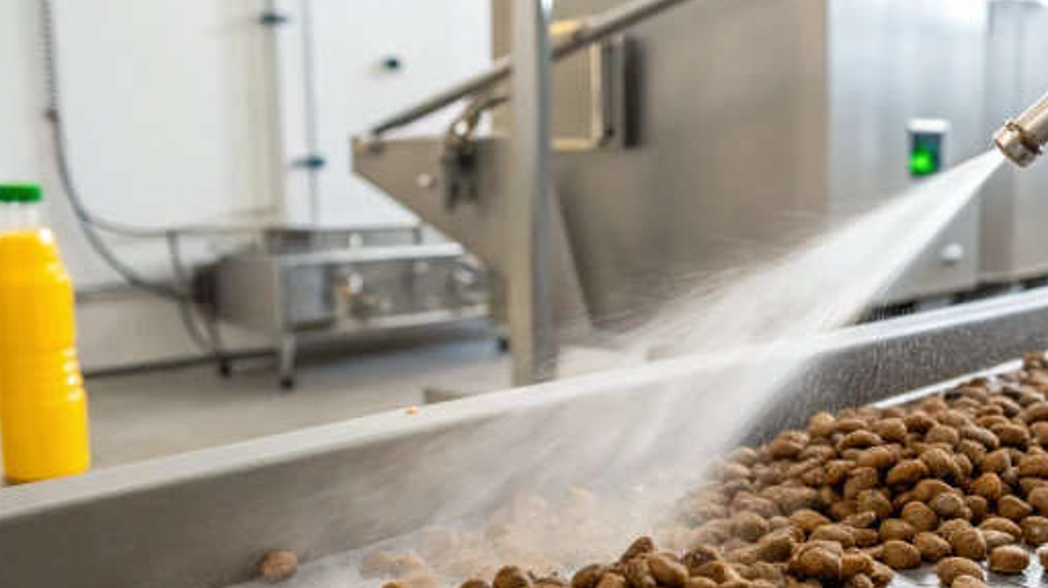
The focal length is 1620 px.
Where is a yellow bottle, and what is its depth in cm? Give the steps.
Pixel: (33, 343)
Opposite edges: (15, 183), (48, 478)
Size in the image = √((48 − 15)² + (478 − 183)²) = 297 px
Actual size ≈ 25.2 cm
Distance from the camera = focal length × actual size ÷ size in the image = 1620 × 25.2 ÷ 297 = 137.5 cm
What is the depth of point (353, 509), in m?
0.91
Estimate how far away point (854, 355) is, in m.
1.11
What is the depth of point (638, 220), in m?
1.59
